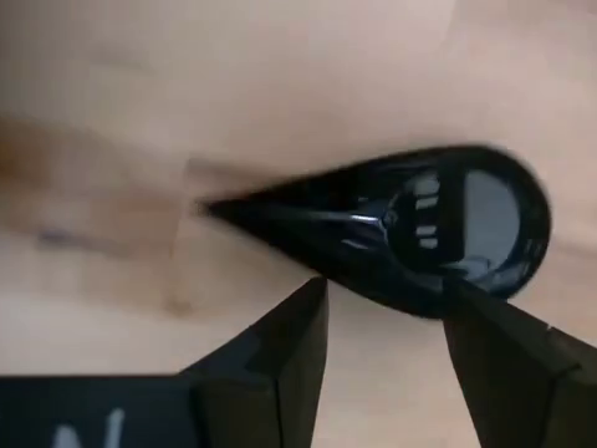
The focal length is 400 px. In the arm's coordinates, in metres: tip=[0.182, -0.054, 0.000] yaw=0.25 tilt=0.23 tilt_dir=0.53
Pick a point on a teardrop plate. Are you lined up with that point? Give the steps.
Teardrop plate: pixel (409, 230)
Spot straight below the gripper: (380, 286)
Error right in the picture ≈ 0.008 m
Error up in the picture ≈ 0.016 m
Picture right, in the arm's axes = (cos(yaw), sin(yaw)) = (cos(0.25), sin(0.25)) = (0.969, 0.247)
Picture up, in the arm's axes = (-sin(yaw), cos(yaw)) = (-0.247, 0.969)
Move = error right × picture right + error up × picture up = 0.008 × (0.969, 0.247) + 0.016 × (-0.247, 0.969) = (0.004, 0.017) m
Target = tip + move = (0.182, -0.054) + (0.004, 0.017) = (0.186, -0.037) m
Distance to move = √(0.004² + 0.017²) = 0.017 m
Lined up (within 0.02 m)? 0.017 < 0.02, so yes
